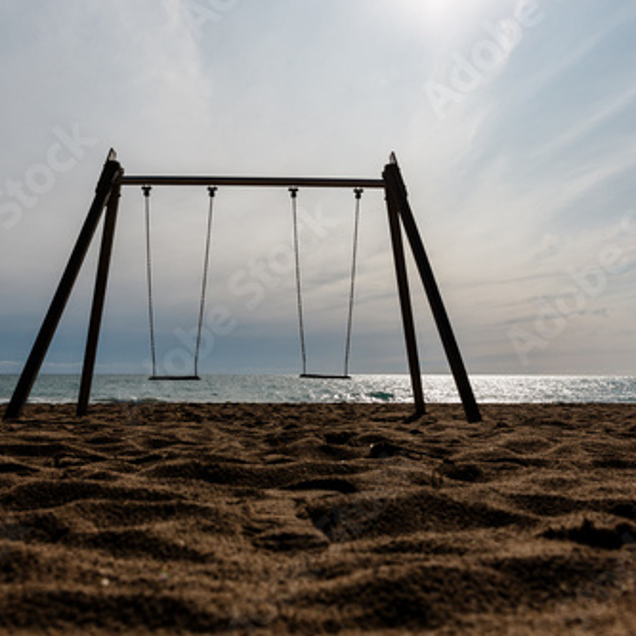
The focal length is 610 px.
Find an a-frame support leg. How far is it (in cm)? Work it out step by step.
Pixel: (63, 289)
Edge pixels: (10, 419), (115, 155)
Apparent span = √((115 - 10)² + (419 - 155)²) = 284 px
Real span ≈ 218.3 cm
Depth = focal length × real span / apparent span = 610 × 218.3 / 284 = 468.9 cm
